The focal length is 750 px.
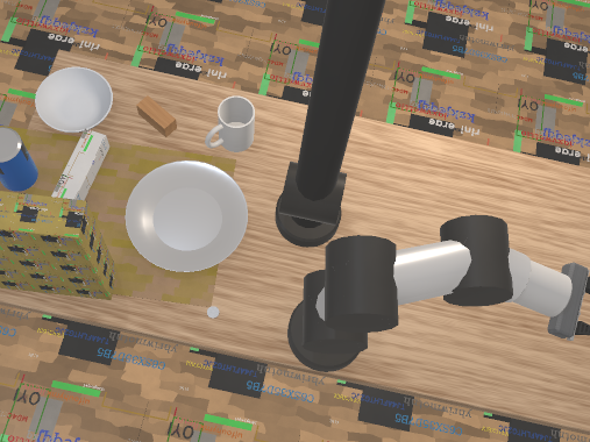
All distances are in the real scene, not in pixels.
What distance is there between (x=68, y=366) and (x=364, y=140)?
3.204 ft

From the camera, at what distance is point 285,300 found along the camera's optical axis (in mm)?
1306

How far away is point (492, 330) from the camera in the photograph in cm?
131.2

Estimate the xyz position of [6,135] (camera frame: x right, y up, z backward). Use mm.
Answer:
(-479, 142, -1254)

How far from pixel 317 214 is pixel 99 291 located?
381 millimetres

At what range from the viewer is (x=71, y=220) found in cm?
102.4

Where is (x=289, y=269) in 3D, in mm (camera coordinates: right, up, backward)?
(-10, -86, -1329)

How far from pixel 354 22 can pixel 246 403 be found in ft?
3.978

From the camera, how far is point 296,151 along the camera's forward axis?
55.96 inches

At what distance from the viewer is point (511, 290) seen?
106.4 centimetres

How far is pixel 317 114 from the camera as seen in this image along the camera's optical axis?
41.66 inches

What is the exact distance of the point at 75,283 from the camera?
3.967 ft

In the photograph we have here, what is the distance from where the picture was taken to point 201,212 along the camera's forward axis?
135.4cm

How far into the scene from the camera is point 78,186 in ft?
4.301

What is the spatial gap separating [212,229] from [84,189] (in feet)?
0.775

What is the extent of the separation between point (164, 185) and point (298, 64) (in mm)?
1029

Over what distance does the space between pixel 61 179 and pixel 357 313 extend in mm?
630

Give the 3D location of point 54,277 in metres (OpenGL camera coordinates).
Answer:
(-0.382, -0.090, -1.191)
